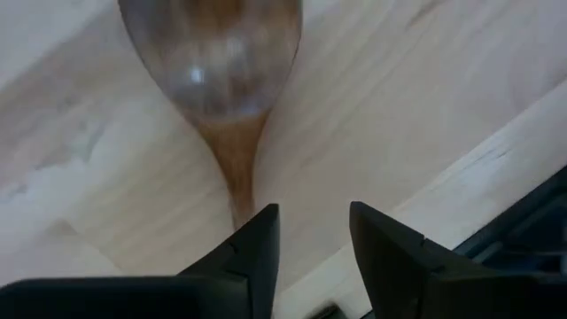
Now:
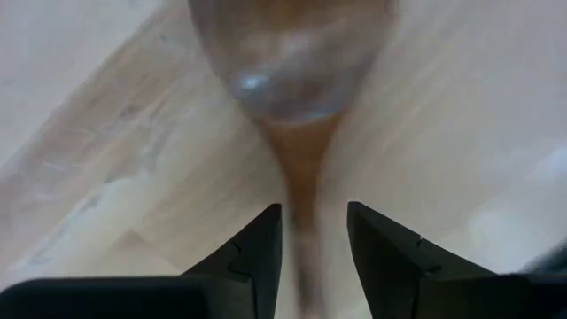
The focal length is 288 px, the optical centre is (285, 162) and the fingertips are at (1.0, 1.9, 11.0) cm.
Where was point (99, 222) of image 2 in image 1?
[27, 209]
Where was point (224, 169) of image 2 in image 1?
[159, 162]
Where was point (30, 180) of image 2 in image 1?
out of view
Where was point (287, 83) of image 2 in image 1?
[217, 86]
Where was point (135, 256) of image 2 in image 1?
[64, 245]
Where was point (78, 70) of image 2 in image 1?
[13, 61]
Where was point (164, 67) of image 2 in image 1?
[103, 65]
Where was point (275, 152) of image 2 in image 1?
[209, 148]
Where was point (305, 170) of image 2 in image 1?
[238, 164]
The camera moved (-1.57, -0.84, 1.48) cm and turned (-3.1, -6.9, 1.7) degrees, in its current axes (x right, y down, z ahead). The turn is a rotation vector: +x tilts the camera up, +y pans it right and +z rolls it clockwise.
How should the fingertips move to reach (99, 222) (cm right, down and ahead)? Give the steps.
Same point in image 1: (27, 209)
Lens distortion: small
Without the rotation = (27, 209) rotated by (3.1, 6.9, -1.7) degrees = (86, 196)
Disparity in y = 196 - 222 = -26 px
Pixels from centre = 196 - 162 = 34 px
Depth = (focal length * move down - pixels from centre * move ahead) / disparity = (288 * (-0.84) - 34 * 1.48) / (-26) = (-241.92 - 50.32) / (-26) = -292.24 / (-26) = 11.2 cm
Right of the camera = (x - centre x) * depth / focal length = (99 - 285) * 11.2 / 288 = -7.2 cm
Down from the camera = (y - centre y) * depth / focal length = (222 - 162) * 11.2 / 288 = 2.3 cm
From the fingertips = (right, down, depth) - fingertips = (-7.2, 2.3, 11.2) - (1.0, 1.9, 11.0) = (-8.2, 0.4, 0.2) cm
Would the fingertips close on that exact spot? no
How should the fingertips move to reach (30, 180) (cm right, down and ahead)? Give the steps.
Same point in image 1: out of view, so can't triangulate
Estimated depth: about 11.1 cm
Right of the camera: about -10.0 cm
Down from the camera: about 0.7 cm
From the fingertips = (right, down, depth) - fingertips = (-10.0, 0.7, 11.1) - (1.0, 1.9, 11.0) = (-11.0, -1.2, 0.1) cm
Would the fingertips close on that exact spot? no
